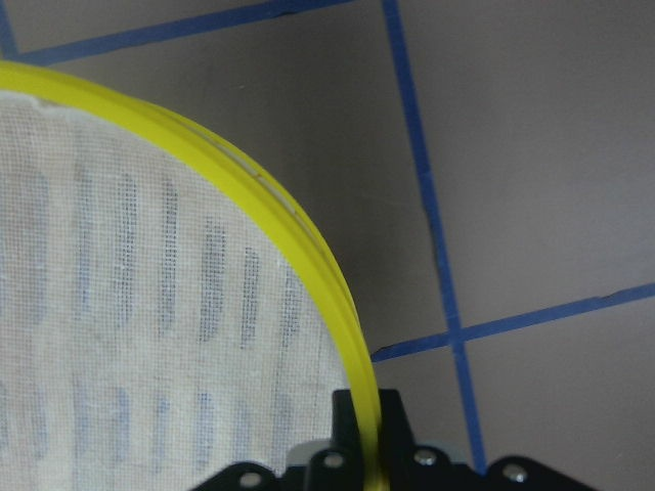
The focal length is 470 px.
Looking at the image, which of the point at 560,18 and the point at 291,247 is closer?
the point at 291,247

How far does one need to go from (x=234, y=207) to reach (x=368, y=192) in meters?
0.18

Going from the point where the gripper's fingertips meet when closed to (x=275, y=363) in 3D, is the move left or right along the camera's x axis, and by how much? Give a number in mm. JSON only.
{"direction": "left", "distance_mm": 30}

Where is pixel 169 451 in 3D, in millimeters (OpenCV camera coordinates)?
(-58, 74, 167)

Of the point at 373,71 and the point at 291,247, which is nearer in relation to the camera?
the point at 291,247

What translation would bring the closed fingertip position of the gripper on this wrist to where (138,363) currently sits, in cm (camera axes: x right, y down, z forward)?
(-7.7, -1.9, 0.1)

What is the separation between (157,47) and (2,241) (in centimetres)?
18.6

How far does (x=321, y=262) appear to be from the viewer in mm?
124

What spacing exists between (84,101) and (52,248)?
0.207ft

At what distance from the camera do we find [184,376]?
0.16m

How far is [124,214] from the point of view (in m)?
0.15

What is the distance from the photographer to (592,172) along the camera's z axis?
0.32 m

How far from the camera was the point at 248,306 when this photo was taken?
0.16 m

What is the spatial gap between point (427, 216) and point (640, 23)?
0.624 feet

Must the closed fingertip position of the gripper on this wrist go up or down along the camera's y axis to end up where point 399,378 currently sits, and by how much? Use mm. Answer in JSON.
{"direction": "down", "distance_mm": 38}

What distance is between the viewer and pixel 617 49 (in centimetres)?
31.2

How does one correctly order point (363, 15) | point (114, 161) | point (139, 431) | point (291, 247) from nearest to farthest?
point (291, 247) → point (114, 161) → point (139, 431) → point (363, 15)

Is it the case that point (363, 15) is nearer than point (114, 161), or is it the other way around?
point (114, 161)

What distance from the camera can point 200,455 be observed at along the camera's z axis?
16.7cm

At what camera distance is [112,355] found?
0.529 feet

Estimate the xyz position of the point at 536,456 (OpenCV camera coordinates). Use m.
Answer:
(0.153, 0.162, 0.355)

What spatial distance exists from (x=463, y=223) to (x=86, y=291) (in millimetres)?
239

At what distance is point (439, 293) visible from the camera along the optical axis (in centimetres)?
33.0

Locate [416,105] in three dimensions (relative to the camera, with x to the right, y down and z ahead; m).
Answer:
(0.054, -0.090, 0.311)

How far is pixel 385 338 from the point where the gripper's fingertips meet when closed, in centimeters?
17.5

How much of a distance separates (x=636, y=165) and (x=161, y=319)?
1.040 ft

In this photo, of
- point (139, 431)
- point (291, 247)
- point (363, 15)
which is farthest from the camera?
point (363, 15)
